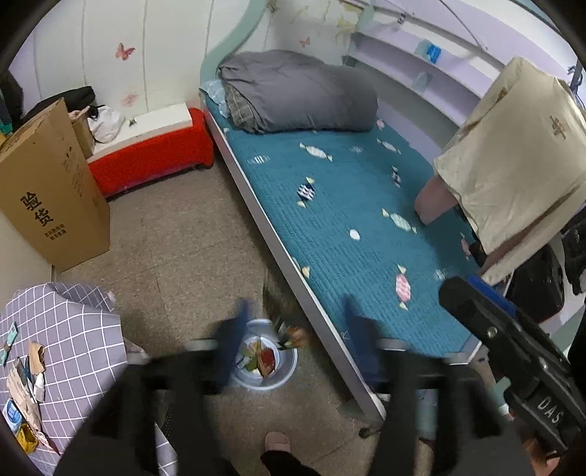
lens-to-spot at (388, 89) distance: 1.261 meters
depth to the teal cover at (347, 219): 0.802 meters
the red bench at (149, 153) depth: 1.001 meters
Distance (the grey duvet at (297, 97), the red bench at (149, 153)): 0.856 meters
which nearer the spot at (382, 340) vs the grey duvet at (297, 97): The spot at (382, 340)
the spot at (304, 145) depth (from camera): 1.007 meters
depth of the spot at (376, 344): 0.082 meters
depth reading for the spot at (190, 104): 1.186 meters
